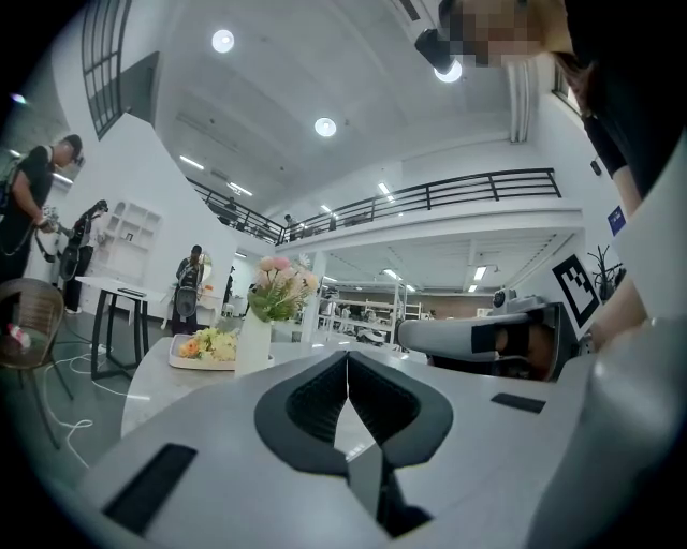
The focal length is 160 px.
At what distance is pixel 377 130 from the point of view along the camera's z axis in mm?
3578

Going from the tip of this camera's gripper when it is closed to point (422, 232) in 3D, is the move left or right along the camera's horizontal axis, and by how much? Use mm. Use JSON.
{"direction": "right", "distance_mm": 1326}

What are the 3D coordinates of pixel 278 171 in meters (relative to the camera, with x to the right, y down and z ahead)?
(-2.520, -3.904, 5.277)

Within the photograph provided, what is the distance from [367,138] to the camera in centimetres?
389.6

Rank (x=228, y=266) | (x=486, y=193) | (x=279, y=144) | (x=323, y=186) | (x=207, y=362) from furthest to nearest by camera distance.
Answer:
(x=323, y=186) → (x=279, y=144) → (x=228, y=266) → (x=486, y=193) → (x=207, y=362)

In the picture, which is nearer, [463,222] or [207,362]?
[207,362]

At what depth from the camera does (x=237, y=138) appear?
3833 millimetres

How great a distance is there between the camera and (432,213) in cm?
248.6

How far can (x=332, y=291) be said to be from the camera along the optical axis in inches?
136.78

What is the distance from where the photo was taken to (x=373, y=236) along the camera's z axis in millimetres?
3163

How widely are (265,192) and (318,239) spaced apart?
4.589 meters

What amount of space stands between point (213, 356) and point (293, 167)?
21.348ft

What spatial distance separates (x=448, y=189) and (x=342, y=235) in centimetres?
237.9

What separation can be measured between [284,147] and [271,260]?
239.67 inches

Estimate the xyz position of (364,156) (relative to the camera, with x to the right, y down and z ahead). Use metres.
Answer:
(0.612, -3.778, 4.492)

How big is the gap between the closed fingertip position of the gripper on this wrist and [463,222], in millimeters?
2977

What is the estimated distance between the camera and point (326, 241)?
3.896 meters

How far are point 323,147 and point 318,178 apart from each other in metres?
1.331

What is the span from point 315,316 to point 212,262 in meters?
2.445

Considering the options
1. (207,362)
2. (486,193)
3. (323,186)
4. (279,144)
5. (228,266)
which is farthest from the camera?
(323,186)

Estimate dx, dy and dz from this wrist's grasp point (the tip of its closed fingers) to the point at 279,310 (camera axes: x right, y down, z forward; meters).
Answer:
(-0.130, 0.015, 0.177)

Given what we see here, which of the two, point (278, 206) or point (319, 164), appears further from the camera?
point (278, 206)

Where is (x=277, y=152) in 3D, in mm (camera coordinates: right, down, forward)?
(-2312, -4150, 4540)

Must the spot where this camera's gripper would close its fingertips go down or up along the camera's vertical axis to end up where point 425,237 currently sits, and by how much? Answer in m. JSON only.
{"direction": "up", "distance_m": 0.682}

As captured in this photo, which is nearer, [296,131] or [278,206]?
[296,131]

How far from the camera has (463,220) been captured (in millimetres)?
2224

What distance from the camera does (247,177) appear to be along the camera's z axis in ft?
17.845
